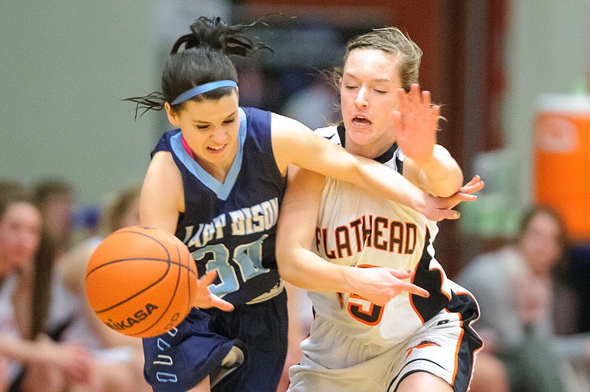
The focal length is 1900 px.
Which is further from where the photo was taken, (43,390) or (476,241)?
(476,241)

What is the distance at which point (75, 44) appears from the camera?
16656 millimetres

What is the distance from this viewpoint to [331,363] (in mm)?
7699

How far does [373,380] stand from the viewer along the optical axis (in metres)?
7.54

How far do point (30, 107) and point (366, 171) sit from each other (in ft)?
32.3

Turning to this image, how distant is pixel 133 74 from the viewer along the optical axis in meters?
16.8

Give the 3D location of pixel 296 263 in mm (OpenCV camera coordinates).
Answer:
(7, 249, 7012)

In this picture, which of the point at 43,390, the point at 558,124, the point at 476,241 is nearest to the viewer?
the point at 43,390

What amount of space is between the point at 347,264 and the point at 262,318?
52cm

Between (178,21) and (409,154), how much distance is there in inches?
401

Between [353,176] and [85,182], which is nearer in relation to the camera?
[353,176]

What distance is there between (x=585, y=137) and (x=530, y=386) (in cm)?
308

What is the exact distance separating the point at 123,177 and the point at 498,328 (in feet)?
15.3

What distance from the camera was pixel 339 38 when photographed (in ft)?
63.0

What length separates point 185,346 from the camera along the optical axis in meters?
7.30

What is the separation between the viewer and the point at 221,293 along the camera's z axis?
7406 millimetres

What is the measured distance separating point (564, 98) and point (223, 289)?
9896 millimetres

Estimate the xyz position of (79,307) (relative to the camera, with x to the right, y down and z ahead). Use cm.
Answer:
(-137, 71, 1209)

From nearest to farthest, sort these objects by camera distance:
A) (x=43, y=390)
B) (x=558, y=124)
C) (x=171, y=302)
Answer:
(x=171, y=302), (x=43, y=390), (x=558, y=124)

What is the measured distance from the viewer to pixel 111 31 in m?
16.7

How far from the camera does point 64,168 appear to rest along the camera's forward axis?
54.3ft

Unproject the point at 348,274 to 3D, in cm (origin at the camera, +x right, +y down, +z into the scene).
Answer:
(19, 28, 679)

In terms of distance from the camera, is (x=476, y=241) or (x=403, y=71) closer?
(x=403, y=71)
